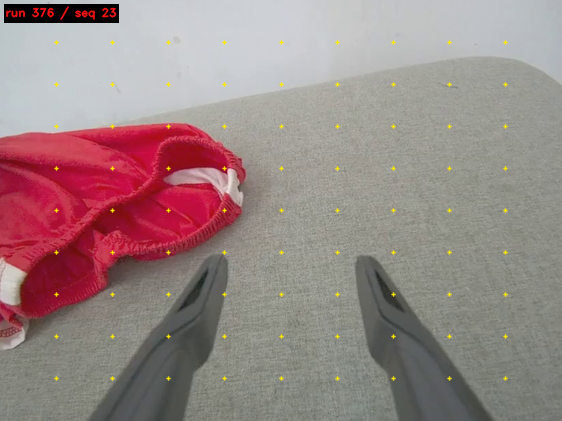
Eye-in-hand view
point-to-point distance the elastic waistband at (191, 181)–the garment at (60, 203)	90 mm
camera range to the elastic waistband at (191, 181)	261 mm
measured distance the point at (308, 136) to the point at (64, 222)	206 mm
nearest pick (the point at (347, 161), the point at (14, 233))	the point at (14, 233)
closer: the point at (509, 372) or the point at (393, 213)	the point at (509, 372)
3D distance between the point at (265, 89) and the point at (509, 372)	499 mm
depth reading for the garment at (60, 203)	238 mm
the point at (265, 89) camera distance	550 mm
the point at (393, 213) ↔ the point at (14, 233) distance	253 mm
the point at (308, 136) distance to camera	314 mm
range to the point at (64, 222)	229 mm
